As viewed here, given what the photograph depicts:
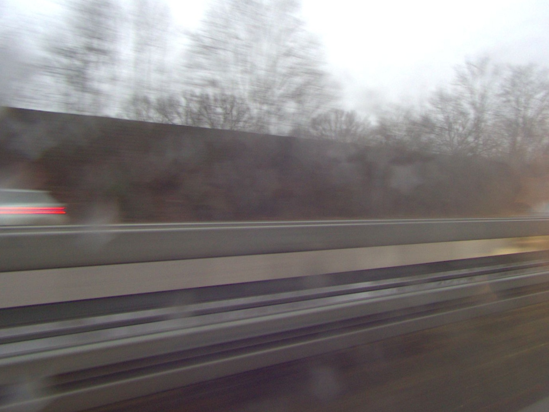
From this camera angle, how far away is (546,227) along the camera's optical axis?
14.4ft

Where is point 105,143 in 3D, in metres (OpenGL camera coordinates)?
(-9.41, 3.38, -21.97)

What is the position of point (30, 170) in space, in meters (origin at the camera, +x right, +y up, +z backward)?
(-11.79, 1.65, -19.13)

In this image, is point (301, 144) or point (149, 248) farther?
point (301, 144)

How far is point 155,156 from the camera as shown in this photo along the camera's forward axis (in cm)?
2128

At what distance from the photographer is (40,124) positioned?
67.2ft

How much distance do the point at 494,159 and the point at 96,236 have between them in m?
46.5

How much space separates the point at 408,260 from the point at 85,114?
21452mm

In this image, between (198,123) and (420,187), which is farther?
(420,187)

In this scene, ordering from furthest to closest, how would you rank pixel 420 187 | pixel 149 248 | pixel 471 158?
pixel 471 158
pixel 420 187
pixel 149 248

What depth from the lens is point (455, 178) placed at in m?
32.1

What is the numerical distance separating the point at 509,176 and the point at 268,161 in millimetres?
27737

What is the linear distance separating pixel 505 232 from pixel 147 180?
1979 centimetres

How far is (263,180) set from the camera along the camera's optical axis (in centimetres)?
2210

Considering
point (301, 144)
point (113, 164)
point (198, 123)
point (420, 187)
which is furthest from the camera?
point (420, 187)

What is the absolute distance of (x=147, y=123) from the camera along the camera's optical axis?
2309cm

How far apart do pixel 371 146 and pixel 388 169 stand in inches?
205

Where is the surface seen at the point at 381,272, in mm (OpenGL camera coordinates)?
(1112, -661, -4036)

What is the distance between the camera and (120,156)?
19.1m

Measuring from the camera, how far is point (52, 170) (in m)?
18.7

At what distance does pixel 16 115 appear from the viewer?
1985 cm

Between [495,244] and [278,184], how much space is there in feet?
61.2

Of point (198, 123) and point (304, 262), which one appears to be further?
point (198, 123)
